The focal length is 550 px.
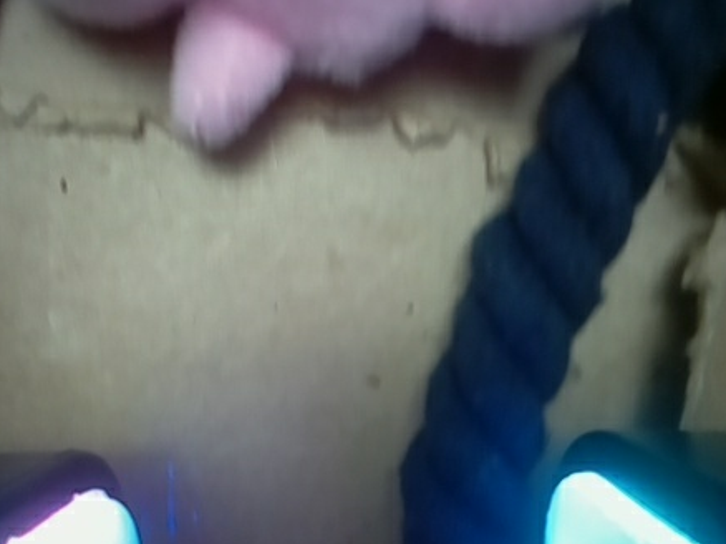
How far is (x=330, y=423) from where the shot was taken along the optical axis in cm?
7.9

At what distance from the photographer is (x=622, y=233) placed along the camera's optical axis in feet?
0.23

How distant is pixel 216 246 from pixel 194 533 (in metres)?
0.04

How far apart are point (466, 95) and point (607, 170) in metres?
0.02

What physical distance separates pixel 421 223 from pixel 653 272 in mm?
34

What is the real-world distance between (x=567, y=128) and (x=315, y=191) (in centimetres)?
3.5

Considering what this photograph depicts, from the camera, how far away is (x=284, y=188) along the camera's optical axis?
81mm

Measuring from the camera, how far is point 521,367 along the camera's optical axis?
0.226 feet

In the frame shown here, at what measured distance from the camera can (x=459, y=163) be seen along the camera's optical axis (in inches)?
3.26

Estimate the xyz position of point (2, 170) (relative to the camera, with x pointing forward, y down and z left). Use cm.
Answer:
(7.6, -1.5, 5.4)

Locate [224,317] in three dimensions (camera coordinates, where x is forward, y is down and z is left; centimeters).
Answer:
(7.9, 0.7, 2.0)

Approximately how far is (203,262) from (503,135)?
4.8cm

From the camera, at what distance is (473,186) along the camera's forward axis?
8.3cm

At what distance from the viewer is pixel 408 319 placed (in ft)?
0.27

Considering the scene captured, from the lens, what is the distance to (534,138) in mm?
83

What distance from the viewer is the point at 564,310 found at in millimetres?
70

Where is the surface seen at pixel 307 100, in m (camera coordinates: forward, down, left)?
(0.081, -0.025, 0.008)
